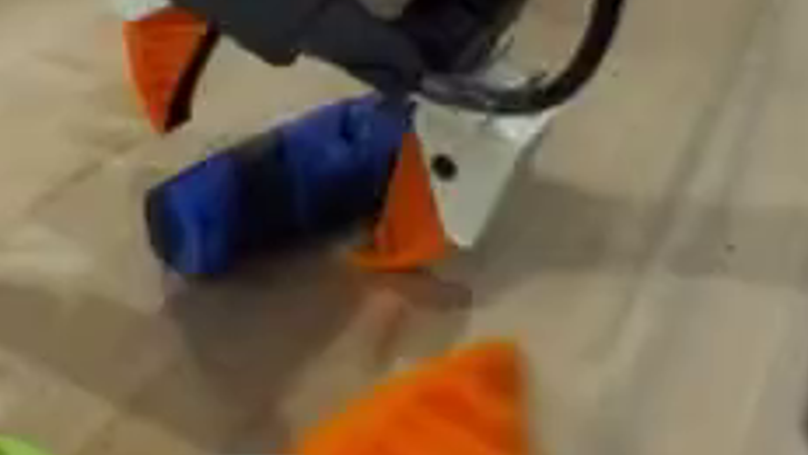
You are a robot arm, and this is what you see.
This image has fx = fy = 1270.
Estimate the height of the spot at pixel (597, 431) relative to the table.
about 0.0 centimeters
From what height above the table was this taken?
about 28.7 centimeters
